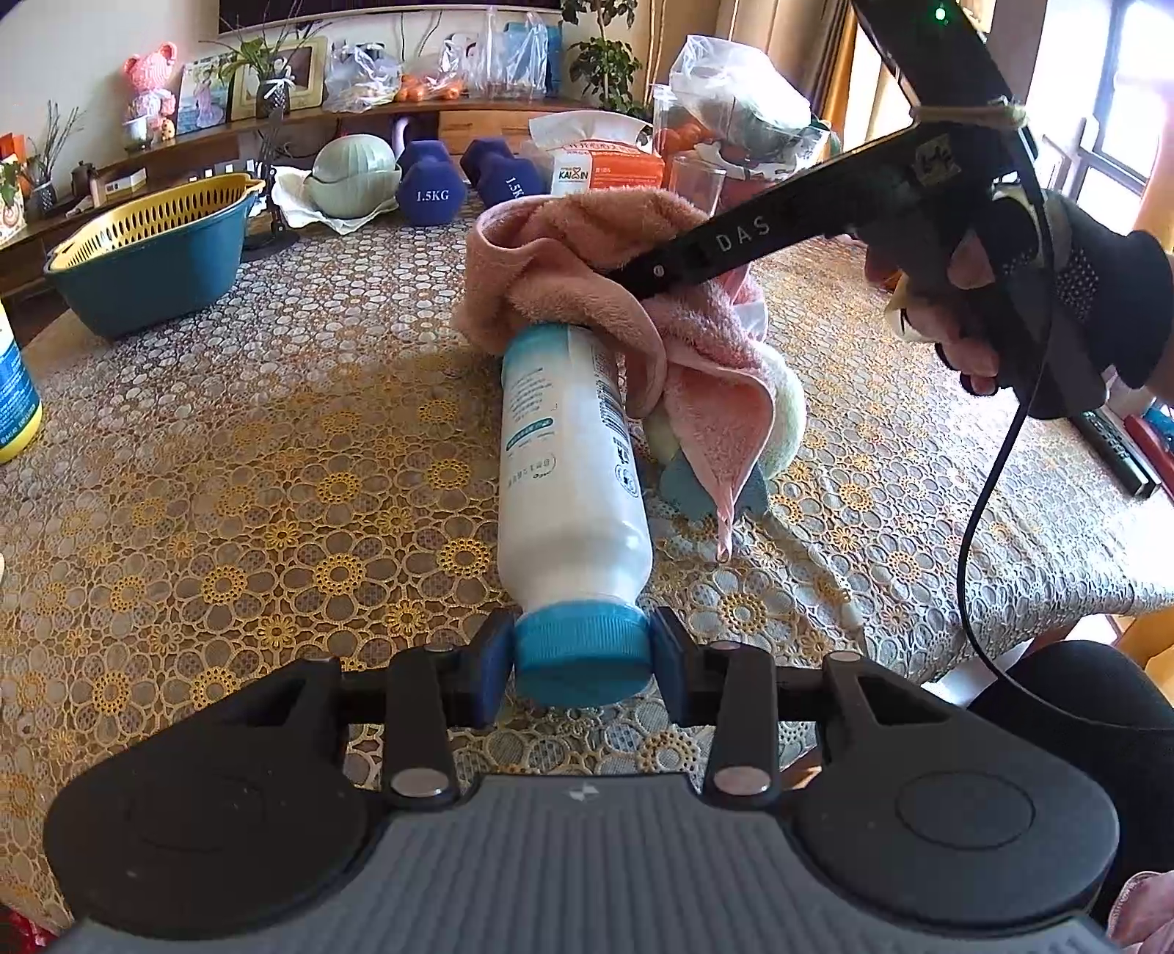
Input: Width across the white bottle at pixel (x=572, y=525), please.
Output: about 4.2 centimetres
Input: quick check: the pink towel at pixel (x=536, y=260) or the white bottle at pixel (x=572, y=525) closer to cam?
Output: the white bottle
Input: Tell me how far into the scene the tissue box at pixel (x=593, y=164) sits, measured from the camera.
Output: about 47.2 centimetres
